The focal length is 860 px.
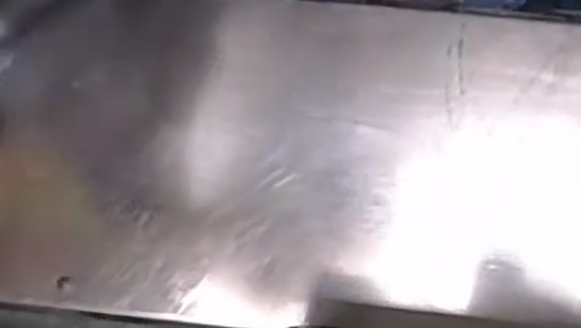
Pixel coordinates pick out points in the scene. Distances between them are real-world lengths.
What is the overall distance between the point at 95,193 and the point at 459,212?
0.24 m

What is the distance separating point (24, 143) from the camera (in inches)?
23.12

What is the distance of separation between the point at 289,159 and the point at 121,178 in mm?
112

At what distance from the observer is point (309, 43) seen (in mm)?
583

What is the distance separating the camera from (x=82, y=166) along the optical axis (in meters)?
0.58

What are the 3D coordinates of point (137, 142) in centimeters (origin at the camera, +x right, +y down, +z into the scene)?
(-10.2, -1.4, 57.9)

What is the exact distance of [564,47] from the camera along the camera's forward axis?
575 mm

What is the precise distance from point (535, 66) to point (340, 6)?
0.14m

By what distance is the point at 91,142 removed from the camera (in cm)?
58.4

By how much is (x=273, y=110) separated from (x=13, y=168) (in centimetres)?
17.9

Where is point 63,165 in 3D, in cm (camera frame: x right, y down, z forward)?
(-15.2, 0.1, 58.2)

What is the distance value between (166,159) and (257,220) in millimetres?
73

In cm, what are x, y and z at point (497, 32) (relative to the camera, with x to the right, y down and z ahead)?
(13.8, -8.7, 58.1)

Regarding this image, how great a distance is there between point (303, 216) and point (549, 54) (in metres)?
0.20

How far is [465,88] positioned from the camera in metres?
0.57

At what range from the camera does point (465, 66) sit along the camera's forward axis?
0.58m

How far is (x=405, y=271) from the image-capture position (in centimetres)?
54.9

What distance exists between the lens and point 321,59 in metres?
0.58
